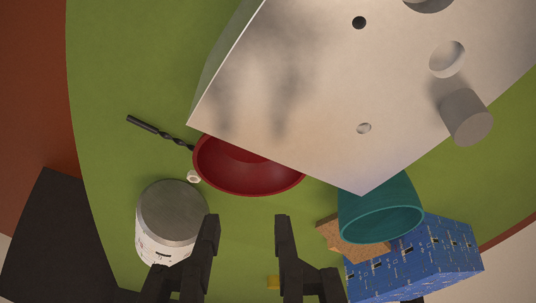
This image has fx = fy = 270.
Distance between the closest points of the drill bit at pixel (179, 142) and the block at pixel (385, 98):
3.2 in
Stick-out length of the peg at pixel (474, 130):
0.7 in
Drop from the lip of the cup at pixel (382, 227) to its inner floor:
2.2 in
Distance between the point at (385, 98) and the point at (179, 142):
6.8 in
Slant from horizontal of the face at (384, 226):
87°
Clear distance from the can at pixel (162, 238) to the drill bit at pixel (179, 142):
2.0 in
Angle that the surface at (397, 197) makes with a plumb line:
2°
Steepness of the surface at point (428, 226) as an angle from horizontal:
89°
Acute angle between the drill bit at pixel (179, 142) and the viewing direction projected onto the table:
52°
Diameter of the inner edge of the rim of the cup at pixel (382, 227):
3.1 in
